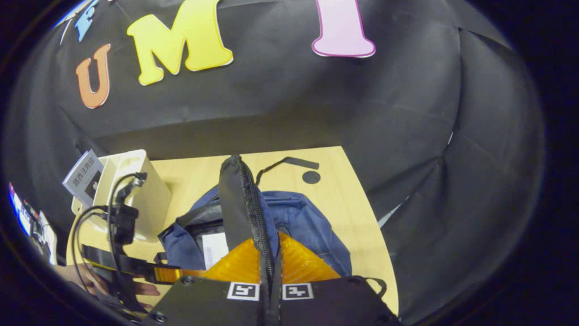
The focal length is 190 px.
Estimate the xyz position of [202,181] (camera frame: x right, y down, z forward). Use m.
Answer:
(-0.296, 0.069, 0.590)

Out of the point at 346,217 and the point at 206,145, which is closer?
the point at 346,217

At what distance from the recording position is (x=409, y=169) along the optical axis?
657 millimetres

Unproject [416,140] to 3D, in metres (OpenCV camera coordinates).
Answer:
(0.479, -0.099, 0.578)

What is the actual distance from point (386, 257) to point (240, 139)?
0.61 metres

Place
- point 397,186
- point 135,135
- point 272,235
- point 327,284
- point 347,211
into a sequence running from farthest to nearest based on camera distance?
point 397,186, point 135,135, point 347,211, point 272,235, point 327,284

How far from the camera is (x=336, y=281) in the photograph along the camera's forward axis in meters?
0.07

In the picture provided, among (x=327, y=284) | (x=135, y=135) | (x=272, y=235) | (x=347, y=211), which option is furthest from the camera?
(x=135, y=135)

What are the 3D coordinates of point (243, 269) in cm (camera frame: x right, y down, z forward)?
(-2.3, 6.6, 8.4)

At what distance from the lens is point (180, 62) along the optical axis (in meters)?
0.42

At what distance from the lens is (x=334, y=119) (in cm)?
59.2

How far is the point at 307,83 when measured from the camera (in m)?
0.50

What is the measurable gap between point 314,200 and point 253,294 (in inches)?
18.22

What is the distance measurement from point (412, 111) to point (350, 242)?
0.51 meters

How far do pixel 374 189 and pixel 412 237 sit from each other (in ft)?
1.06

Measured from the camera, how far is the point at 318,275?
0.08 meters

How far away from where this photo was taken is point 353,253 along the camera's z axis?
14.77 inches

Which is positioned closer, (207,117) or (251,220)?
(251,220)

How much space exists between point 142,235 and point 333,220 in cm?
50.6

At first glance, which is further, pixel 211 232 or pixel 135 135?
pixel 135 135

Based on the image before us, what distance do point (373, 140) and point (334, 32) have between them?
42.9cm

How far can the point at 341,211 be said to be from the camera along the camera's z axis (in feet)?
1.56

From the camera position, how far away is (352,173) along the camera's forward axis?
0.59m
